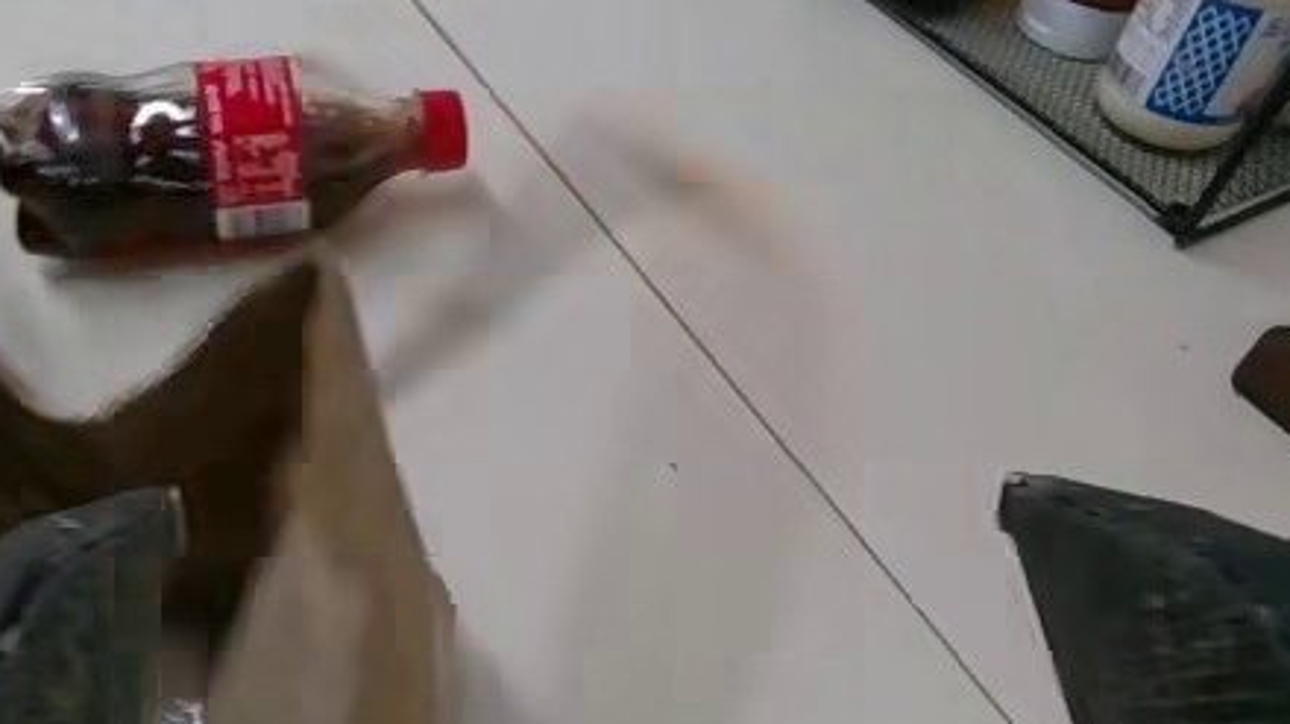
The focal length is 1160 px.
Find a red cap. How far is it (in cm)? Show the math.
Location: (447, 130)
Edge pixels: (442, 93), (448, 169)
Apparent size = sqrt((448 - 442)^2 + (169 - 93)^2) = 76 px
True size: about 2.6 cm
Depth = focal length * true size / apparent size = 1160 * 2.6 / 76 = 39.7 cm
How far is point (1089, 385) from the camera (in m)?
0.387
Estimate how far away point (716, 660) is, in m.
0.312
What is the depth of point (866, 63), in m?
0.505
